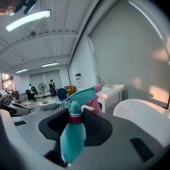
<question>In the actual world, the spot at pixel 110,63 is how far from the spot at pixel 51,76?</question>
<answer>4.91 m</answer>
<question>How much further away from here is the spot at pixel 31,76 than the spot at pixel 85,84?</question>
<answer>1.13 m</answer>
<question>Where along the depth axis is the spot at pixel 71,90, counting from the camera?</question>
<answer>2.75 m</answer>
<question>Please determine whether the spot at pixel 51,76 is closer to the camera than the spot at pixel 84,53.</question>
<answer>no</answer>
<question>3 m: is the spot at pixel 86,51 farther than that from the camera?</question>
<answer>no</answer>
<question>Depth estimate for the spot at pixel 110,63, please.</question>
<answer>1.08 m</answer>
